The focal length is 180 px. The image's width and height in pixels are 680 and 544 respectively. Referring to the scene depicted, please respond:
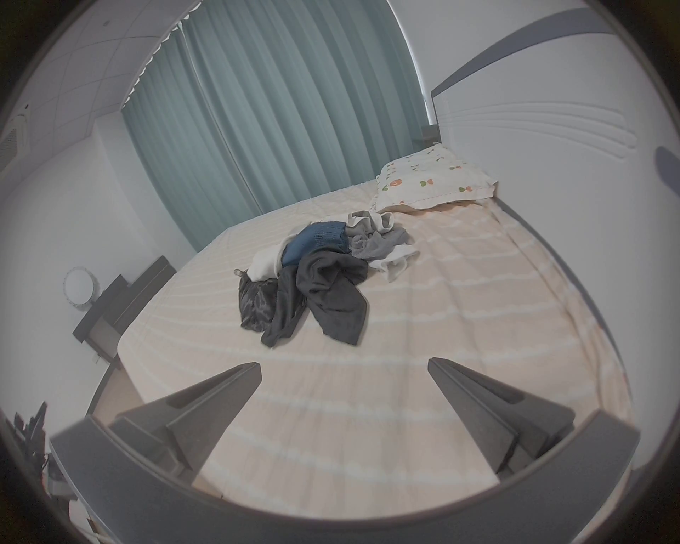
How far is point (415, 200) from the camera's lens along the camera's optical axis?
54.6 cm

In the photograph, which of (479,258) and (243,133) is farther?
(243,133)

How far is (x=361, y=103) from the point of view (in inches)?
41.71

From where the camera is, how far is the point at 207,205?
190.1cm

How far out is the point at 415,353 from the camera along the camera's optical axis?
250 mm

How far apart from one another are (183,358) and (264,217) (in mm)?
1210

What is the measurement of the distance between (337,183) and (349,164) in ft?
0.658

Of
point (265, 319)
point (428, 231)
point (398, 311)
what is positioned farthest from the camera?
point (428, 231)

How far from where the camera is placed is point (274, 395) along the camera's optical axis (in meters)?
0.267

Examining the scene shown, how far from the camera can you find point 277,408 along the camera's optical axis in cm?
24.6

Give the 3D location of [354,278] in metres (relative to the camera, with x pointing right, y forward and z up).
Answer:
(0.033, 0.404, -0.013)

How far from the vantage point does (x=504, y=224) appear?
0.368 metres

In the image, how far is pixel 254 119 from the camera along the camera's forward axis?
3.967ft

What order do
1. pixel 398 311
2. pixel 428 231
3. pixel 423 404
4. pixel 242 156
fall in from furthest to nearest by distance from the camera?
1. pixel 242 156
2. pixel 428 231
3. pixel 398 311
4. pixel 423 404

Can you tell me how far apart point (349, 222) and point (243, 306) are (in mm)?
354

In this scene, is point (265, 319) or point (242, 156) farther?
point (242, 156)

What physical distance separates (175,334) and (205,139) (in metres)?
1.944

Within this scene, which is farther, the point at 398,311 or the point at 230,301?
the point at 230,301

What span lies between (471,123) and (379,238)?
1.871 feet

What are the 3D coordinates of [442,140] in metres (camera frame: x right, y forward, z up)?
(0.582, 0.807, 0.744)

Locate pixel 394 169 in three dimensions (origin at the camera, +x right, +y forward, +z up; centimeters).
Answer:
(26.7, 80.1, 50.0)

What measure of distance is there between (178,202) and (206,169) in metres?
0.851

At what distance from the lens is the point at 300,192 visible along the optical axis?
162.6 centimetres
